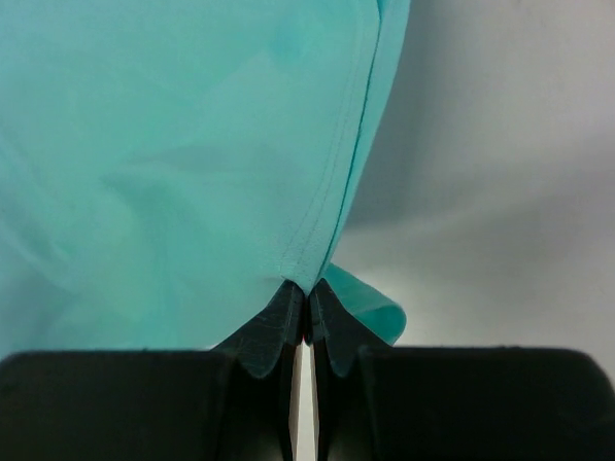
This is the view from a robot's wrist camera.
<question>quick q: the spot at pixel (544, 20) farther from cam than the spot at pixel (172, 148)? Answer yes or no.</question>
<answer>No.</answer>
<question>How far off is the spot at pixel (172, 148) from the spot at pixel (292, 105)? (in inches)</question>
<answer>Best guess: 3.7 inches.</answer>
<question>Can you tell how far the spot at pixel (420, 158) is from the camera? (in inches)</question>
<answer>The spot at pixel (420, 158) sits about 10.5 inches away.</answer>
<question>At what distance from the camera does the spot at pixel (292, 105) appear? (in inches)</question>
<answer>Roughly 10.6 inches from the viewpoint.</answer>
